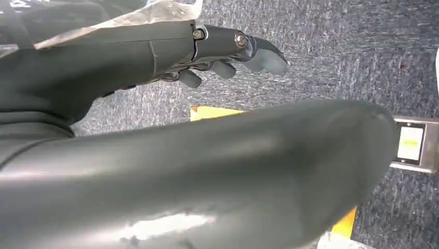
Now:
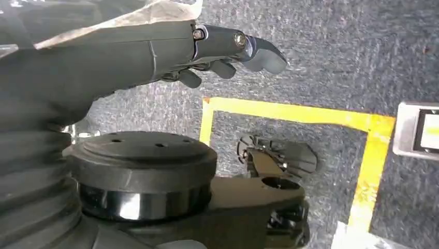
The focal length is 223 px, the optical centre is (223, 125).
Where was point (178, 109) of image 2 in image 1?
[166, 117]
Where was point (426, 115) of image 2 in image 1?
[402, 128]
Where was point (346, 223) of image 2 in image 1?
[330, 230]
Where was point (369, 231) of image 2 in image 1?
[351, 237]
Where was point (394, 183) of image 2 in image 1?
[374, 192]
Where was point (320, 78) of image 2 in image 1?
[304, 90]
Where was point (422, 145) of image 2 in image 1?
[398, 156]
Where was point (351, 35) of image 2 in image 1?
[333, 49]
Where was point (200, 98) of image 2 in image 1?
[188, 107]
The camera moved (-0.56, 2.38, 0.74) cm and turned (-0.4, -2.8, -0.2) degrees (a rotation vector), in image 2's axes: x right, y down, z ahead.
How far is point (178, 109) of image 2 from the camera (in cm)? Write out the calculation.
Same point in image 1: (166, 117)
Lens distortion: small
Corrected for the turn = (166, 117) rotated by (0.4, 2.8, 0.2) degrees = (177, 115)
Shift in y = 115 - 109 = 6 px, too small to triangulate
Depth: about 85.0 cm
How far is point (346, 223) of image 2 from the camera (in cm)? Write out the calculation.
Same point in image 1: (330, 230)
Lens distortion: small
Corrected for the turn = (330, 230) rotated by (0.4, 2.8, 0.2) degrees = (343, 231)
Shift in y = 231 - 223 = 8 px, too small to triangulate
Depth: about 54.4 cm
